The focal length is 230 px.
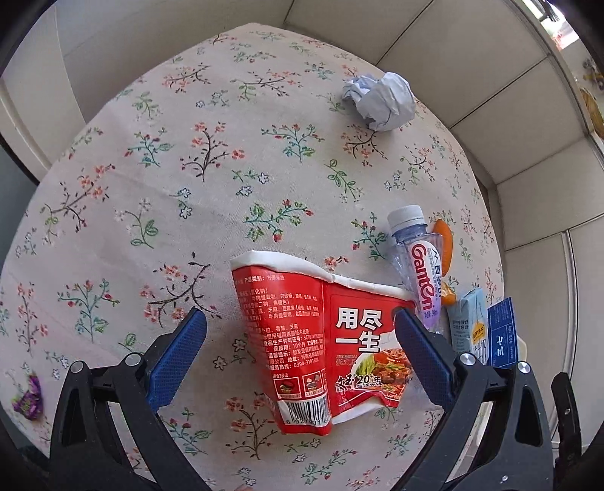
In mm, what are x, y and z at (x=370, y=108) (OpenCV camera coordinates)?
(64, -129, 184)

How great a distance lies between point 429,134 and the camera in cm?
27.8

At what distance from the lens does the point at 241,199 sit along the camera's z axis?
0.534 ft

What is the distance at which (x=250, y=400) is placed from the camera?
0.129 m

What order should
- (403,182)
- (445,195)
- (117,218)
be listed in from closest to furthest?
(117,218) → (403,182) → (445,195)

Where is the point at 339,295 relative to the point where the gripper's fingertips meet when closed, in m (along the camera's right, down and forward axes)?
(0.023, -0.004, 0.012)

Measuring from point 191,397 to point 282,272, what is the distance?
0.109 metres

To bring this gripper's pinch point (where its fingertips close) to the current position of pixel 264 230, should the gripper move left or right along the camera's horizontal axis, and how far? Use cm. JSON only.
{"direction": "left", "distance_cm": 2.6}

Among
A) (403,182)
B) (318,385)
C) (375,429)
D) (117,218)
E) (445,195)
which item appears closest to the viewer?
(318,385)

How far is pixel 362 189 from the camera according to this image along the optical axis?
209 mm

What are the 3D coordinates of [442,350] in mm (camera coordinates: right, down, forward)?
(54, 40, 71)

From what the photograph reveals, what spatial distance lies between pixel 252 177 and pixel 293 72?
159 millimetres

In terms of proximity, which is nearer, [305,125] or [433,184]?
[305,125]

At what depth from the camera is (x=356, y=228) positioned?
194 millimetres

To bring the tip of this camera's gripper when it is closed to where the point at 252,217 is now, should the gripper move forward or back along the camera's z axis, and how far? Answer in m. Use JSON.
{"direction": "forward", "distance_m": 0.032}

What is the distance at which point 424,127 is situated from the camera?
27.8 centimetres

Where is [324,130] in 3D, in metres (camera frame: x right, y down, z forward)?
(0.022, -0.113, 0.206)

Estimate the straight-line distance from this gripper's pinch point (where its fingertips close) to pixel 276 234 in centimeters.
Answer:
5.9

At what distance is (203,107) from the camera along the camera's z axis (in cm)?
16.9

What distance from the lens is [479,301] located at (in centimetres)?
19.4

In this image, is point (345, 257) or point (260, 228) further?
point (345, 257)

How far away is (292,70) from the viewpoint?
0.216 metres

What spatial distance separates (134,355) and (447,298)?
0.794 ft

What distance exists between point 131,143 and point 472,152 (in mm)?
1157

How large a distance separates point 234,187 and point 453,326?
24.7 centimetres

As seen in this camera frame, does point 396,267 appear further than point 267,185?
Yes
